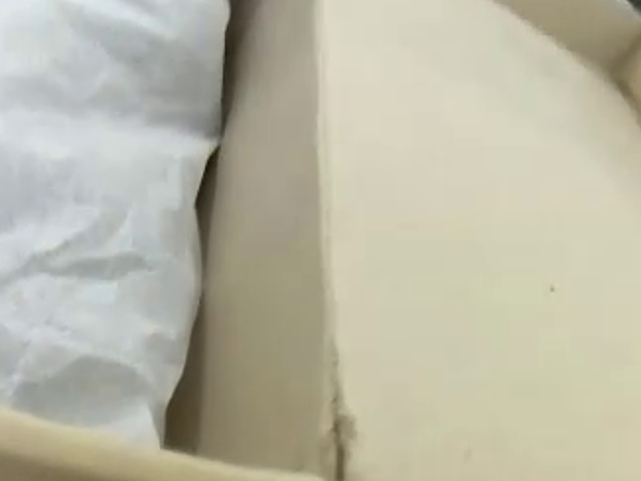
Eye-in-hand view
what depth is pixel (202, 231) at
Use mm. Leave out the unit. 223
what depth is pixel (632, 334) at
Use mm. Leave out the unit. 188
what depth is pixel (498, 409) at
Use mm. Leave out the unit. 137
what depth is pixel (606, 294) at
Use mm. Leave out the unit. 198
what depth is pixel (217, 446) at
Use mm. Leave out the unit. 145
what depth is pixel (470, 34) at
Use mm. Leave out the unit. 305
